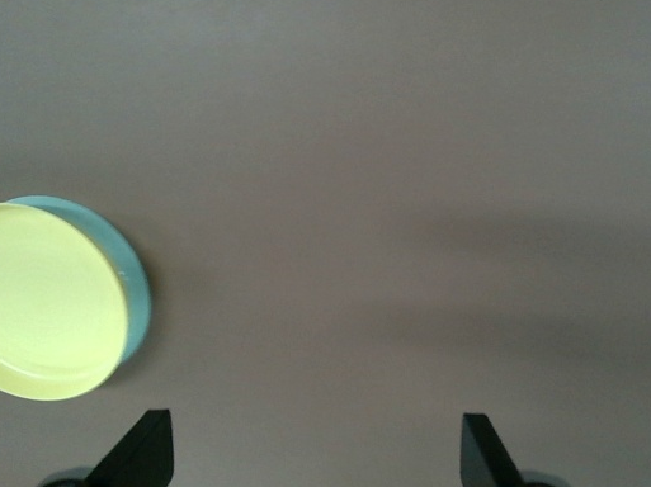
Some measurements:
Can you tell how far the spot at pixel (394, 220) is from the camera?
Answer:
~40.9 centimeters
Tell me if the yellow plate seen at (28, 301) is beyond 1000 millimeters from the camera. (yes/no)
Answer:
no
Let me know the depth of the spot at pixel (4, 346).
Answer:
~48.4 centimeters
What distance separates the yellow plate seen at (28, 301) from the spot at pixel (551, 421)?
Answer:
~49.9 centimeters
